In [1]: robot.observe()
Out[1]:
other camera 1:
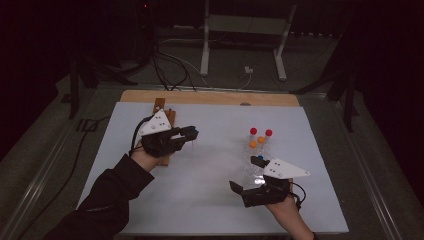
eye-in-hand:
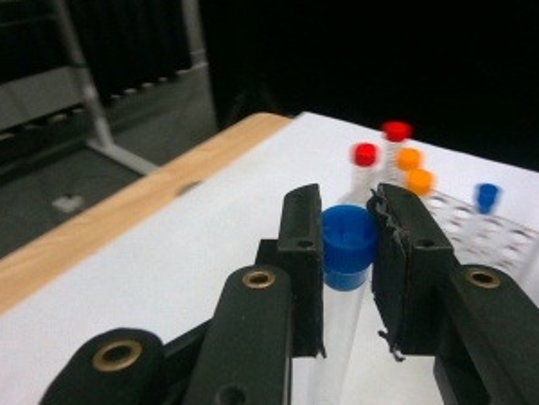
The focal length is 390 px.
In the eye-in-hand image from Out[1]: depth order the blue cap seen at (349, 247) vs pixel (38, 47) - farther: pixel (38, 47)
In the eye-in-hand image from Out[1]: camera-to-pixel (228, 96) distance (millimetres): 1577
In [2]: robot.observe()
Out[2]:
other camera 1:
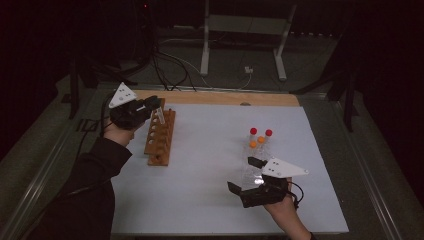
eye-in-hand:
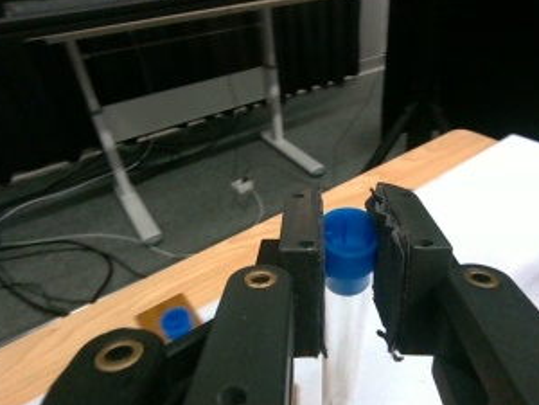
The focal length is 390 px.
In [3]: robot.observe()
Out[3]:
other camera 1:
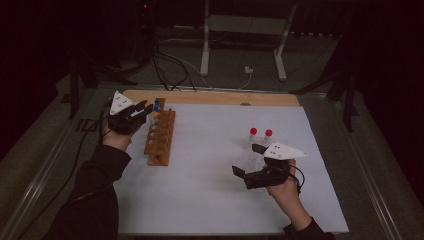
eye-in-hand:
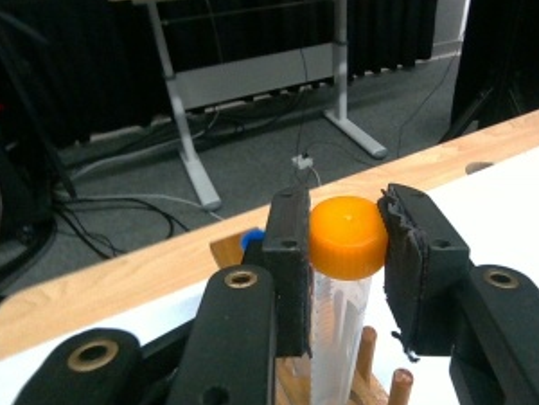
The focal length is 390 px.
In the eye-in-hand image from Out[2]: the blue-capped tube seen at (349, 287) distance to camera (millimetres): 96
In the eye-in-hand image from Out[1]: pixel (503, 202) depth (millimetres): 437
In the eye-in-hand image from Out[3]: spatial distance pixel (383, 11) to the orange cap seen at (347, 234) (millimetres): 2446
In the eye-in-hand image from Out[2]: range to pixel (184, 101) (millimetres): 1676
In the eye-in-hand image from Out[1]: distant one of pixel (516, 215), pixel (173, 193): pixel (173, 193)
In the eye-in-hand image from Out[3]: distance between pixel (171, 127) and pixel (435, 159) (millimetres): 1738
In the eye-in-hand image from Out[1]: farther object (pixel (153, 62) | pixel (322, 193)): pixel (153, 62)
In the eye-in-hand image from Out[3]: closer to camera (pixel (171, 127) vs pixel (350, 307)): pixel (350, 307)
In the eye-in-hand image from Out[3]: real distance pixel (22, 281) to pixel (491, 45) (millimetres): 1738
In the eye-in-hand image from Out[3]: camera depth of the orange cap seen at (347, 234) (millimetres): 93
